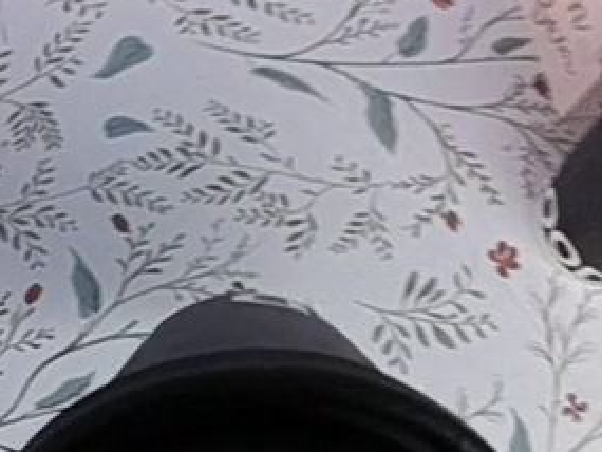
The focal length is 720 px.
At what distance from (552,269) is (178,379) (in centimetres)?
29.5

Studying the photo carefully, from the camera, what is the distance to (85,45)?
0.343m

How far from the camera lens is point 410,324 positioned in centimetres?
32.1

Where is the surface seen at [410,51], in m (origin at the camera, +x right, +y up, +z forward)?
(0.057, 0.091, 0.367)

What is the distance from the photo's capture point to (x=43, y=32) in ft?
1.125

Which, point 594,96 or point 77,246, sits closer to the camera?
point 77,246

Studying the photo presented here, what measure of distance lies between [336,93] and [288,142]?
3.7 cm

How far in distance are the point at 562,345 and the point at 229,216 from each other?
6.69 inches

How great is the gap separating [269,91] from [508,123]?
0.123m

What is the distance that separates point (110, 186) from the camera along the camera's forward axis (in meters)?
0.322

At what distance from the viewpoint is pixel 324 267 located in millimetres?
324

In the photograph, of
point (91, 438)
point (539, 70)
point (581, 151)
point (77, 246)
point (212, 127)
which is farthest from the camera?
point (539, 70)

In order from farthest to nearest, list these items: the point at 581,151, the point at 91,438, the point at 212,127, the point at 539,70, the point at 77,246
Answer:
the point at 539,70
the point at 212,127
the point at 77,246
the point at 581,151
the point at 91,438

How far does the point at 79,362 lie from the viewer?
0.295 meters

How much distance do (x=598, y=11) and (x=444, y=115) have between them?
9.4cm

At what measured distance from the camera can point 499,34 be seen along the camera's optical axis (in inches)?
14.96

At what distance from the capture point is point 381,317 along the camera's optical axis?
1.051 feet

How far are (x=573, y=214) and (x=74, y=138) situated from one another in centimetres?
22.8

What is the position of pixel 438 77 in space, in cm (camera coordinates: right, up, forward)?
(7.1, 7.8, 36.5)

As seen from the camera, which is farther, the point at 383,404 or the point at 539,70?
the point at 539,70

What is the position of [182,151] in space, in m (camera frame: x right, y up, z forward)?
(-0.055, 0.035, 0.332)

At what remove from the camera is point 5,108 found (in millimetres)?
327
